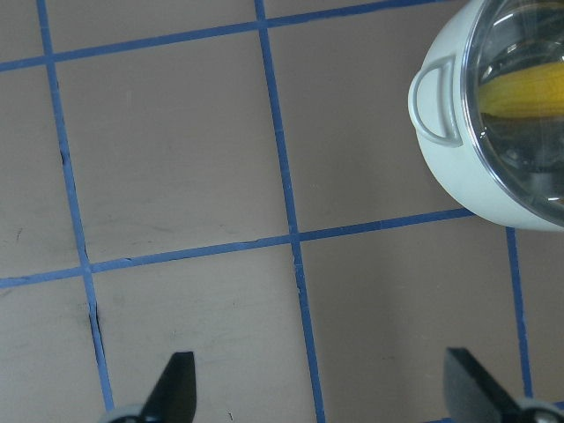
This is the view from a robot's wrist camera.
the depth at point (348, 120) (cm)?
about 45.2 cm
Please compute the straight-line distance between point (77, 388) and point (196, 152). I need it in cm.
about 30.6 cm
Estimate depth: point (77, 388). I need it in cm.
about 47.0 cm
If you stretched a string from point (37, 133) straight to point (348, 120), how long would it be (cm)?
about 34.8 cm
